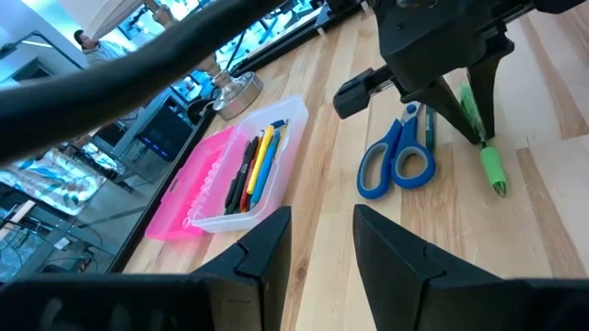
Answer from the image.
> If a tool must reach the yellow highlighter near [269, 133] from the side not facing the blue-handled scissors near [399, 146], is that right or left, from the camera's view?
left
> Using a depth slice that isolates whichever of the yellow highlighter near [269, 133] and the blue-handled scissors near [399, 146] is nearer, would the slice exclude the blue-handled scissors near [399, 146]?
no
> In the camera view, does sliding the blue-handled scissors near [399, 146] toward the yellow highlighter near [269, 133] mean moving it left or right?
left
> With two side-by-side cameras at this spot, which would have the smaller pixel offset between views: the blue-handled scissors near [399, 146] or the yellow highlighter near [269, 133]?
the yellow highlighter
